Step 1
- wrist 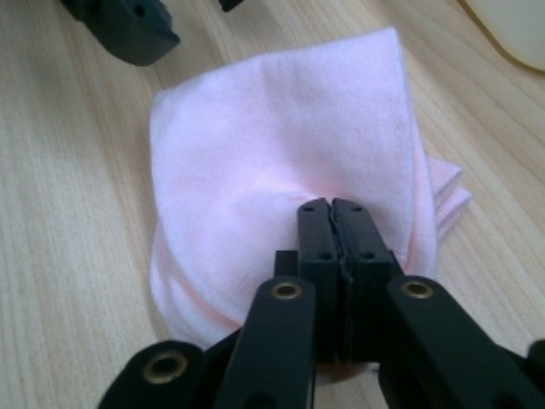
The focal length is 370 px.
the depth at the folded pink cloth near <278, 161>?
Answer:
Approx. 10.1 cm
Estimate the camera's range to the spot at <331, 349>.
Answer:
Approx. 6.9 cm
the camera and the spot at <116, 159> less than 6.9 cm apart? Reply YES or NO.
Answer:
NO
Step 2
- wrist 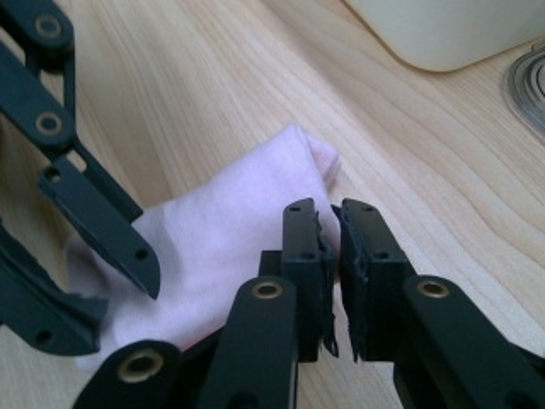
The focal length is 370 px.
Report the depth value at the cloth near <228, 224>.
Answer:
Approx. 9.7 cm
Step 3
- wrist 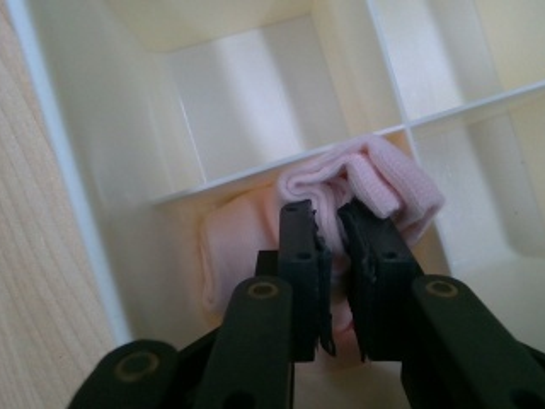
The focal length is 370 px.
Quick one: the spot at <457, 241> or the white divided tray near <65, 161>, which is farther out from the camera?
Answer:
The spot at <457, 241>
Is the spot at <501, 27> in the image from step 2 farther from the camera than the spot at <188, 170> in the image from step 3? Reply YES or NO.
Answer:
YES
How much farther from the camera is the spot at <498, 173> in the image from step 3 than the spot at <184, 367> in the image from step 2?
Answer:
8.2 cm
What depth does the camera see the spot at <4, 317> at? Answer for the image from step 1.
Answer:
Approx. 10.7 cm
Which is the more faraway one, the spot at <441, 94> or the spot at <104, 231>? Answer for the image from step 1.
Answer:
The spot at <441, 94>
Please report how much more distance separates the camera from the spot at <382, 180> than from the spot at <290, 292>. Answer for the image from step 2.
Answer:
Approx. 8.8 cm
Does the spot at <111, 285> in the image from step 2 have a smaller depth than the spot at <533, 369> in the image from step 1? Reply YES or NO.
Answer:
NO
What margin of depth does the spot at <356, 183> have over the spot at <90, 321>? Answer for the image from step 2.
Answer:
Approx. 5.4 cm
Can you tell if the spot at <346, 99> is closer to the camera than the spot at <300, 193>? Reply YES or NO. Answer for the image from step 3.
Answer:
NO
